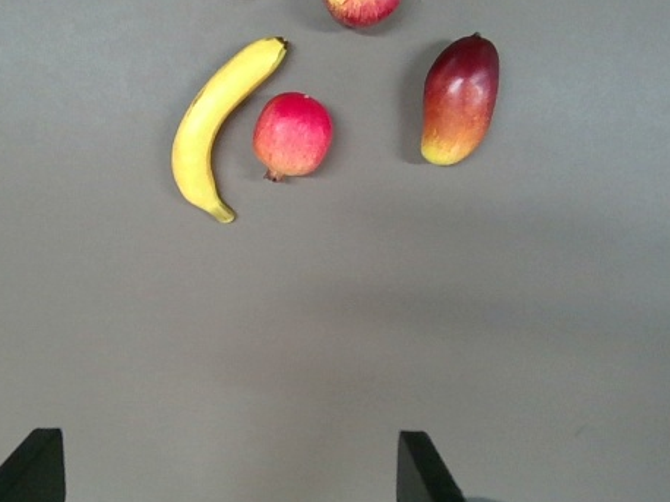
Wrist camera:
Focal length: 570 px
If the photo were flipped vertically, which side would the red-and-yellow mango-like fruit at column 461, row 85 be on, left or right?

right

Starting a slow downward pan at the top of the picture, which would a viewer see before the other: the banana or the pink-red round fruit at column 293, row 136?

the banana

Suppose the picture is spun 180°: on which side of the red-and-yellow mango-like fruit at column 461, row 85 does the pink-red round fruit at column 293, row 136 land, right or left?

right

